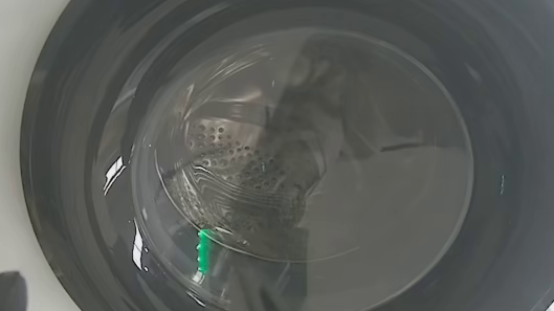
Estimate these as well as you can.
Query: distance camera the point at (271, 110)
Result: around 49.5 cm
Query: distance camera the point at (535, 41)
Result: around 40.0 cm
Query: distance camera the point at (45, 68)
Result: around 37.3 cm
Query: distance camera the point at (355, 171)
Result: around 51.5 cm
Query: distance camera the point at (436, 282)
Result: around 50.1 cm
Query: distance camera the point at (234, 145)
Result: around 51.0 cm
